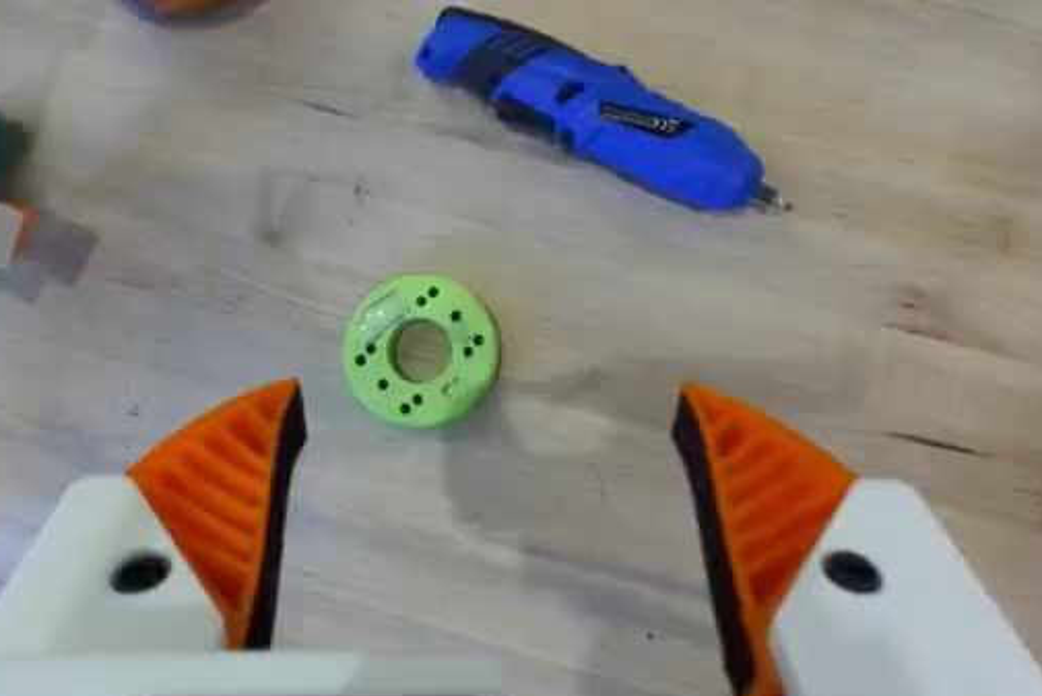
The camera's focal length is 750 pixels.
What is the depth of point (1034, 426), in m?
0.434
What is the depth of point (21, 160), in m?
0.475
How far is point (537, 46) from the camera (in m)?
0.417
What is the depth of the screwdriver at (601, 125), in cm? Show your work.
True span ≈ 5.3 cm
Opposite edges: (586, 159), (628, 70)
Apparent span = √((628 − 586)² + (159 − 70)²) = 98 px
Distance from the camera = focal length × true span / apparent span = 750 × 5.3 / 98 = 40.6 cm
